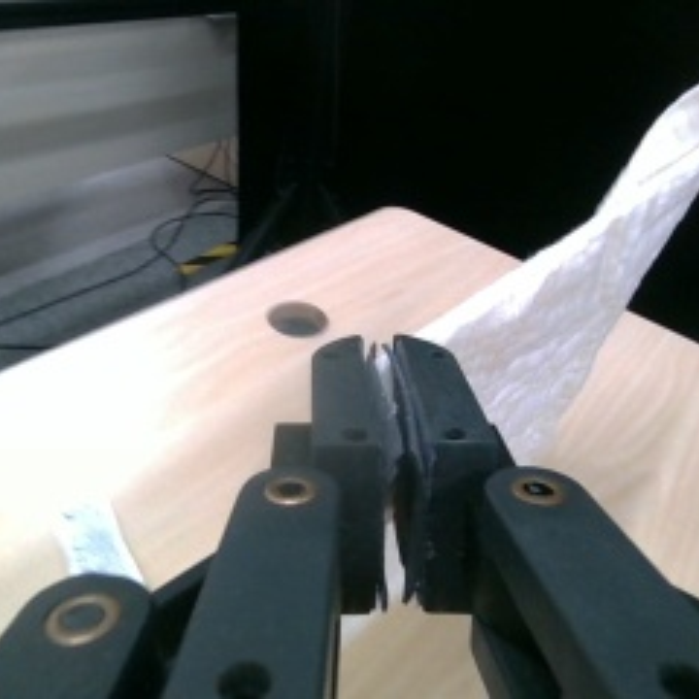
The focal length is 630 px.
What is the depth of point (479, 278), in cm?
59.9
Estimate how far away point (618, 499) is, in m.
0.400
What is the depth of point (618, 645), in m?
0.050
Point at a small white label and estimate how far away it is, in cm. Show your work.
Pixel: (91, 537)
Edges: (65, 564), (123, 539)
Span in the image = √((123 - 65)² + (564 - 539)²) = 63 px
Real span ≈ 3.1 cm
Distance from the camera = focal length · real span / span in the image = 630 · 3.1 / 63 = 31.0 cm
